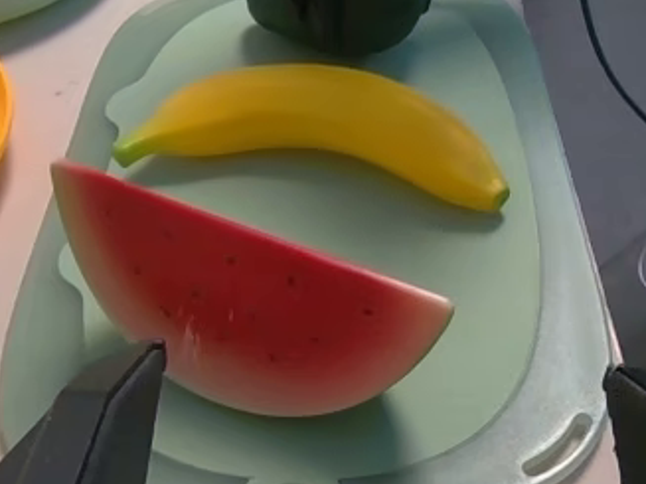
If the dark green avocado were nudged slightly to the left from the camera's view, would the dark green avocado and the watermelon wedge end up closer together or further apart?
Closer together

If the dark green avocado should be pushed toward the watermelon wedge, do the fingers go on its right or left side in the camera image?
Right

To make the dark green avocado as far from the camera as the watermelon wedge, which way would the dark green avocado need to move, toward the camera or away from the camera?
Toward the camera

Using top-left origin pixel coordinates, which of the banana or the dark green avocado has the maximum vertical coordinate?
The banana

